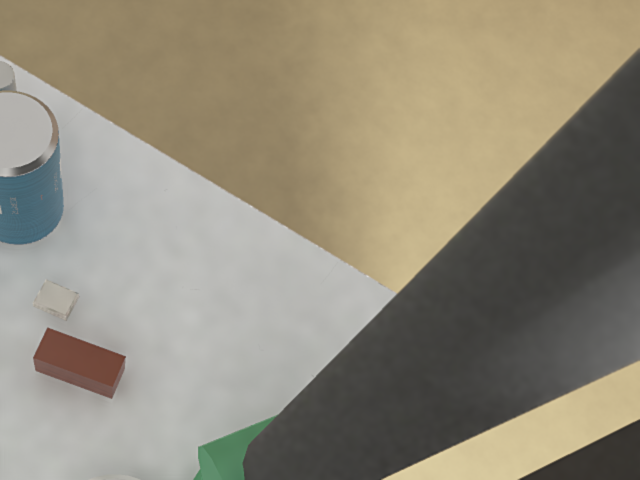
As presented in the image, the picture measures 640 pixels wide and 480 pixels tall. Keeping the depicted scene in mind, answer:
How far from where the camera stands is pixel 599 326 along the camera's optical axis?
7.96 inches

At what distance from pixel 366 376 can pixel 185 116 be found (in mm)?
1554

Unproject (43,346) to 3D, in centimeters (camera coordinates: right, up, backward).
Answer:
(-19.5, -7.5, -70.3)

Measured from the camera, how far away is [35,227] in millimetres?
740

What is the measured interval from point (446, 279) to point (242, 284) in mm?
546

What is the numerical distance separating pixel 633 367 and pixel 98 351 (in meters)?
1.322

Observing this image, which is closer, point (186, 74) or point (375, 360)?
point (375, 360)

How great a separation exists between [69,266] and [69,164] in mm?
88

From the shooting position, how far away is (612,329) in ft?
0.658

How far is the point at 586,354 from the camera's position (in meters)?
0.216

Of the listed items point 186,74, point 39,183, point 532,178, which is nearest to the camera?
point 532,178

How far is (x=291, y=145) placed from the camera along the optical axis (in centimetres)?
184.8

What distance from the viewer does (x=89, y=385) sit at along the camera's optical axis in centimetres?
71.6

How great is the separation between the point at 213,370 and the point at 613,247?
597 millimetres

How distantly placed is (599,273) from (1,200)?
572 mm

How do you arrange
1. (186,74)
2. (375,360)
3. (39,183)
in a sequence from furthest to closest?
(186,74), (39,183), (375,360)

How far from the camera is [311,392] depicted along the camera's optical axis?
398 mm

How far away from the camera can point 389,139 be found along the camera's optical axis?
189.6 centimetres

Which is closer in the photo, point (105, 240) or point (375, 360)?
point (375, 360)

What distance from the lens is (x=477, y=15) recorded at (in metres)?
2.062

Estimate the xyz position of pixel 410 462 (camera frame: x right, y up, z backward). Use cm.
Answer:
(3.2, -8.0, -35.7)

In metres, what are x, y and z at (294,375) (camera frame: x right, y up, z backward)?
(-0.020, -0.104, -0.766)
